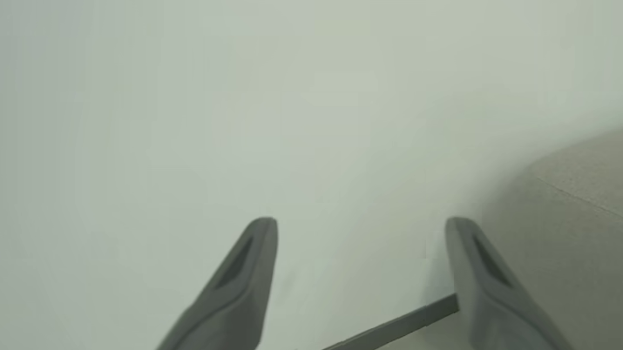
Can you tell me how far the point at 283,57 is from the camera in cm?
43.6

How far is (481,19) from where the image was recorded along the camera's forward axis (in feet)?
1.662

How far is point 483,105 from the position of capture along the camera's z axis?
22.36 inches

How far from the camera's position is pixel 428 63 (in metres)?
0.505

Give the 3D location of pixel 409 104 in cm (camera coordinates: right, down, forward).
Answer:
(12.1, -8.7, 52.0)

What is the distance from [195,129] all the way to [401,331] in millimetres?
480

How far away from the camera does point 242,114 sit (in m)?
0.446

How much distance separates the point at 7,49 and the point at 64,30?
1.70 inches

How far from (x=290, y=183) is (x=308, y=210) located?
0.047 metres

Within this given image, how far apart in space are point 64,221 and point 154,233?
0.080 meters

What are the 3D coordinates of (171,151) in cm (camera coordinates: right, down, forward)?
(-13.4, -2.3, 43.4)

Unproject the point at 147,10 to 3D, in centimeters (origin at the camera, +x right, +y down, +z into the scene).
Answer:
(-13.7, -13.9, 37.5)

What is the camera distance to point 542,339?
65 mm

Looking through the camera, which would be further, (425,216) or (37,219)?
(425,216)

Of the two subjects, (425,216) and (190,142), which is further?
(425,216)

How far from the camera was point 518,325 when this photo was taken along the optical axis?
0.069 meters

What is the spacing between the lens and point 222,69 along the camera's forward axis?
0.419 m

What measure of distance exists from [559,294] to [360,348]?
32.0 centimetres

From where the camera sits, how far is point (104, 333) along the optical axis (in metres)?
0.487

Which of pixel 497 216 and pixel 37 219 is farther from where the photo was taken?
pixel 497 216

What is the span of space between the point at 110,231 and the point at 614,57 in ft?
2.489
